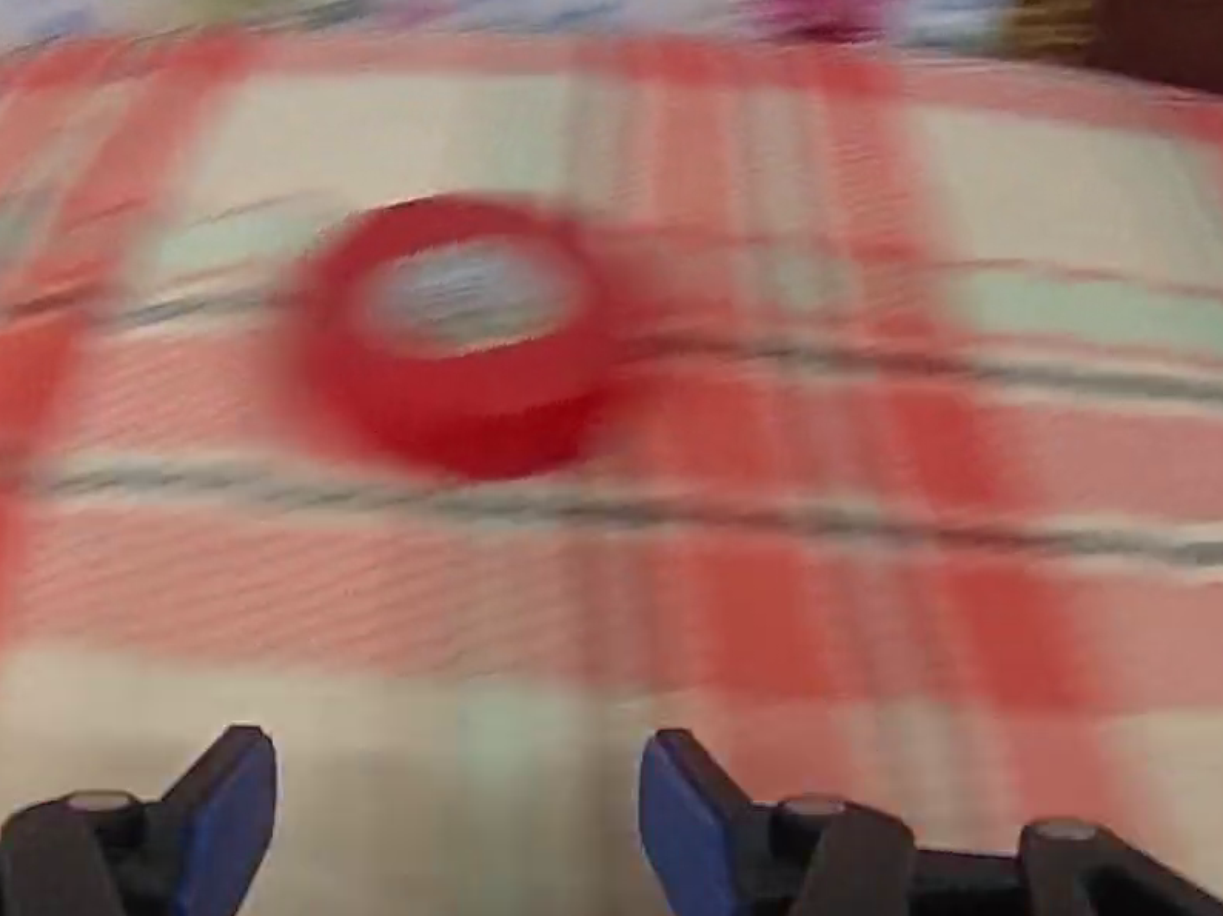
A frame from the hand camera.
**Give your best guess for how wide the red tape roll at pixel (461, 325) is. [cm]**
6.0 cm

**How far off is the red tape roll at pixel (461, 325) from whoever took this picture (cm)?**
21.5 cm

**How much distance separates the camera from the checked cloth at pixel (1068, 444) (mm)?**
216 mm

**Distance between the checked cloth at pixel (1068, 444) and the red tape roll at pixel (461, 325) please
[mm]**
129 mm

